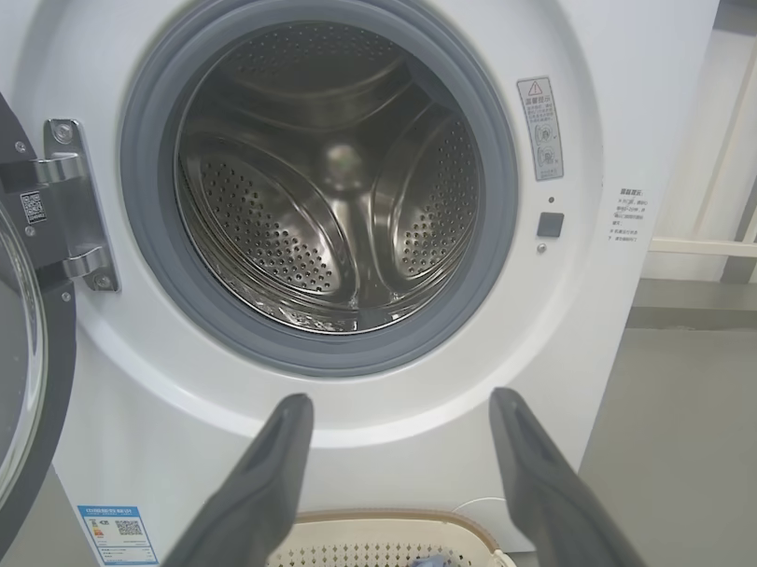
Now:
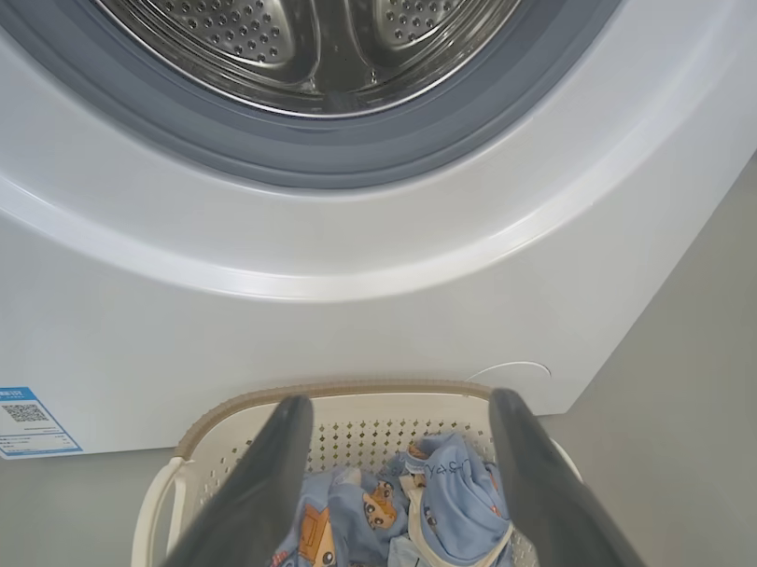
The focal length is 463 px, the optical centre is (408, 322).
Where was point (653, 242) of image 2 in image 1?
[570, 402]
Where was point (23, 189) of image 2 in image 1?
[169, 374]
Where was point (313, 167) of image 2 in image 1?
[331, 359]
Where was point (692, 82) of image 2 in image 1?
[556, 302]
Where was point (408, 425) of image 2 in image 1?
[402, 549]
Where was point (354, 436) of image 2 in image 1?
[360, 558]
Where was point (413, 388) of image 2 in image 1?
[406, 518]
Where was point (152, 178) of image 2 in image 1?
[239, 368]
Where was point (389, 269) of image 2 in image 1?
[382, 423]
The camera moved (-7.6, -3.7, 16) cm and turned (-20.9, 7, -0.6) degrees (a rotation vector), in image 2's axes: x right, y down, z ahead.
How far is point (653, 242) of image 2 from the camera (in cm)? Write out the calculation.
In image 1: (570, 402)
Lens distortion: small
Without the rotation = (570, 402) rotated by (20.9, -7, 0.6) degrees = (509, 233)
Parallax in x = 509 - 653 = -144 px
Pixels from centre = 509 - 408 = 101 px
Depth = (focal length * move right - pixels from centre * move ahead) / parallax = (463 * (-7.6) - 101 * 16) / (-144) = (-3518.8 - 1616) / (-144) = -5134.8 / (-144) = 35.7 cm
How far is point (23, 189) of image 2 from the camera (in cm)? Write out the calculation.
In image 1: (169, 374)
Lens distortion: too large to triangulate
Depth ≈ 24.0 cm
